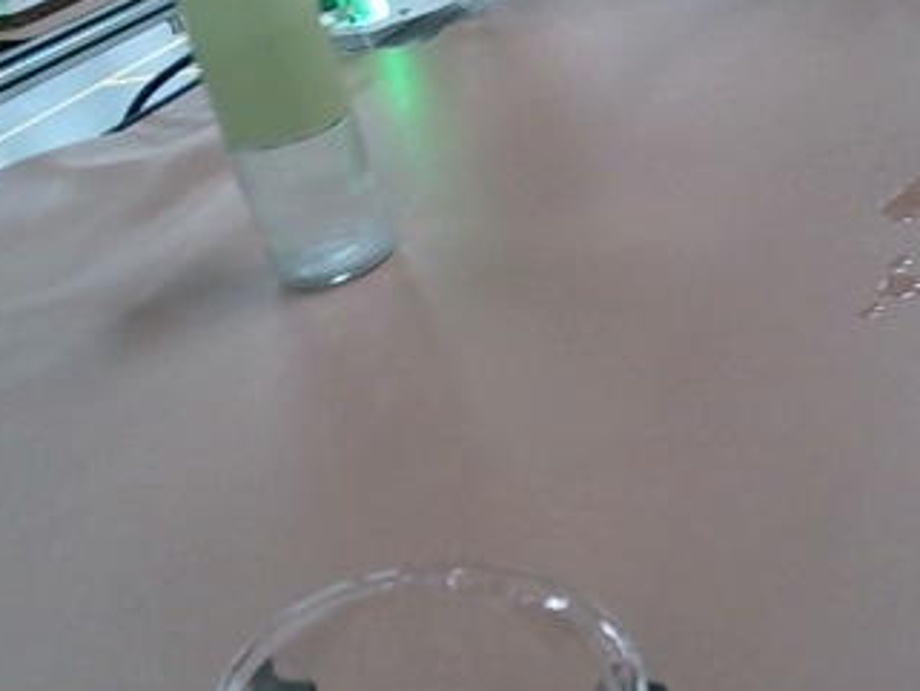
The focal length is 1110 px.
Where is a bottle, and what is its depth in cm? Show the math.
Location: (265, 53)
Endpoints: (202, 76), (324, 34)
Size in pixels = sqrt((324 - 202)^2 + (76 - 34)^2) = 129 px
Physical size ≈ 6.5 cm
Distance = focal length * physical size / size in pixels = 1110 * 6.5 / 129 = 55.9 cm
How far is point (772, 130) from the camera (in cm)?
65.3
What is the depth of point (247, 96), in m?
0.556
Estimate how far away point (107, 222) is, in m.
0.785
